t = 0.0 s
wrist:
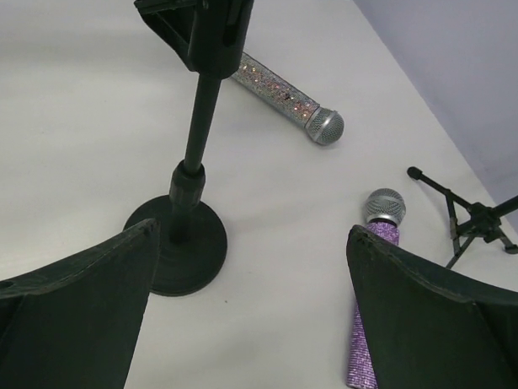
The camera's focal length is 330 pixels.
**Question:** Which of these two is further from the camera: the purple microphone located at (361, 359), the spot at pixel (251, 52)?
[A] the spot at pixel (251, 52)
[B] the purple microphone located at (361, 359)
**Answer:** A

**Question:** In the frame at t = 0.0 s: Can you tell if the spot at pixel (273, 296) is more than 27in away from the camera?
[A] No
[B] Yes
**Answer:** A

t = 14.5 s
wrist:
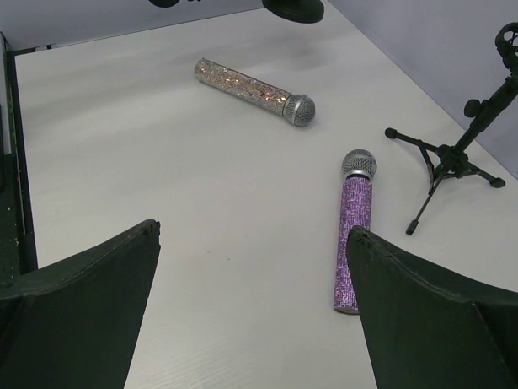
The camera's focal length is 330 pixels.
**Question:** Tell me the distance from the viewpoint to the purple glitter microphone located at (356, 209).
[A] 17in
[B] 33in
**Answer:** A

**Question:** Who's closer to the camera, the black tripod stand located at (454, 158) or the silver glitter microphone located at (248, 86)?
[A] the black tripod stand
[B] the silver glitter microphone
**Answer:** A

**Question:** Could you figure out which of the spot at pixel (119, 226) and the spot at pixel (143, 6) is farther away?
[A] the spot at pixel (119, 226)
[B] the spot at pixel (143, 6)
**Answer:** B

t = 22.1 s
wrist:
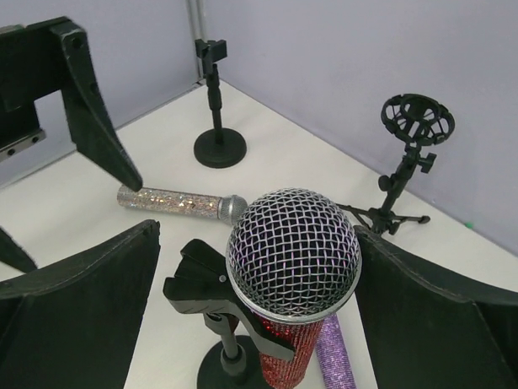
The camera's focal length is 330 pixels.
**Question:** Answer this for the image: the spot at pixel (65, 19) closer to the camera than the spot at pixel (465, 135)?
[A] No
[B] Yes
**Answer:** B

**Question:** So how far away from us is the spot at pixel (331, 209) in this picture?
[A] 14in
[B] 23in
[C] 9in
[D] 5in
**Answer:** D

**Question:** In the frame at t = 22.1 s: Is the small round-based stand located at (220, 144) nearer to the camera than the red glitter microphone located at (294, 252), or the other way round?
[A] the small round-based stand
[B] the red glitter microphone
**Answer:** B

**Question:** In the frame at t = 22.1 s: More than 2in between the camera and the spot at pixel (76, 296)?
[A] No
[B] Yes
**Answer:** B

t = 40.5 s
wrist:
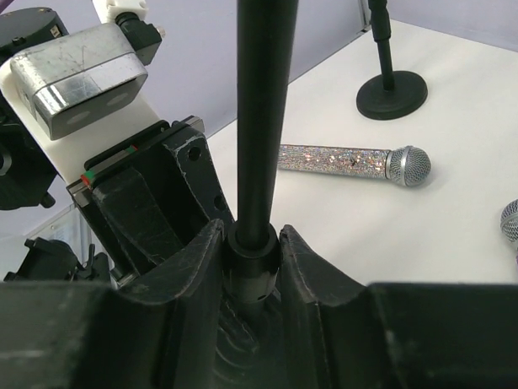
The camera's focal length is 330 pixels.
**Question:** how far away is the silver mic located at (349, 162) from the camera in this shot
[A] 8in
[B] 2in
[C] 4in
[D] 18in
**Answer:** D

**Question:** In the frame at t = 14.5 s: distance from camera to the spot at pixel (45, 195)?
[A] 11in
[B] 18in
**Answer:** B

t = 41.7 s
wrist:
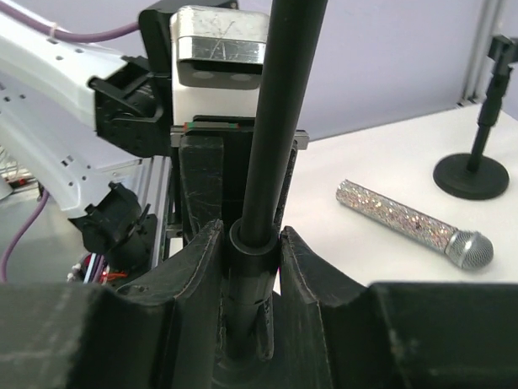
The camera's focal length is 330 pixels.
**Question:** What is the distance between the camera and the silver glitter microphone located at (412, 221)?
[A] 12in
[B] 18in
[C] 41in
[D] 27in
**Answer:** B

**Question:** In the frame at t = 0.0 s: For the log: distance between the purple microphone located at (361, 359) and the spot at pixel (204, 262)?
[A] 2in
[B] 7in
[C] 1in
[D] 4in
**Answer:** B

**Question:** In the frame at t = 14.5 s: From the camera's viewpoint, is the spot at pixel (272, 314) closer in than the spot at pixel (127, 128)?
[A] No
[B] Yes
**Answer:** B

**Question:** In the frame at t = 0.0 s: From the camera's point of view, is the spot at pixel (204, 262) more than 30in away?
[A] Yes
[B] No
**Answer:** B

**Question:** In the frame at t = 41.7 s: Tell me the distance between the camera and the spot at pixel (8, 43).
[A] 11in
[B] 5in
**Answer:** A

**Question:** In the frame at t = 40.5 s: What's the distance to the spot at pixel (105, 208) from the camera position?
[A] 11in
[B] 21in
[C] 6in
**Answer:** C

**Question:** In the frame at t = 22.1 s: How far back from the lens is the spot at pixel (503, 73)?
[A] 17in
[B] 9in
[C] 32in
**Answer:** A

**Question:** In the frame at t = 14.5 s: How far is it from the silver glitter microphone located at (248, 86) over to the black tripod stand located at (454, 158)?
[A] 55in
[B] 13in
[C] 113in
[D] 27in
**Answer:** B

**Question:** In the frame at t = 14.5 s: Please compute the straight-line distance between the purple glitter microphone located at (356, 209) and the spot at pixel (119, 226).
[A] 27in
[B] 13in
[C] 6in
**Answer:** B

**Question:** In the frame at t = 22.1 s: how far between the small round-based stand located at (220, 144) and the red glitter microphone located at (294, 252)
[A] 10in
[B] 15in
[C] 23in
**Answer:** C

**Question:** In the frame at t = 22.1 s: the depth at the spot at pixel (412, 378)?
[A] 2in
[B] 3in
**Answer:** B

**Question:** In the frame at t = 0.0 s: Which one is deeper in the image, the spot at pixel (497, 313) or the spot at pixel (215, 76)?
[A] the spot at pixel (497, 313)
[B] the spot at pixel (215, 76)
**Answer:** B

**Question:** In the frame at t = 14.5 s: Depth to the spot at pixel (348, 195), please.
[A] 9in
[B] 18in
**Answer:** B

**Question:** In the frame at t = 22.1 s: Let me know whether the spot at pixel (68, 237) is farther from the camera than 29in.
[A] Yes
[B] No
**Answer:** B

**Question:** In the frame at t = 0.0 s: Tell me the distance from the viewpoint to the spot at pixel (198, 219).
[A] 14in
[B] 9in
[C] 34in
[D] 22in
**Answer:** A

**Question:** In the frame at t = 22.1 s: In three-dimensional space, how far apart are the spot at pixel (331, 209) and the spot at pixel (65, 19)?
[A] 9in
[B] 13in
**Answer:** A

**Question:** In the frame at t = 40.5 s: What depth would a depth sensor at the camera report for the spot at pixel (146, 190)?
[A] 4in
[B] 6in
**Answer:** B

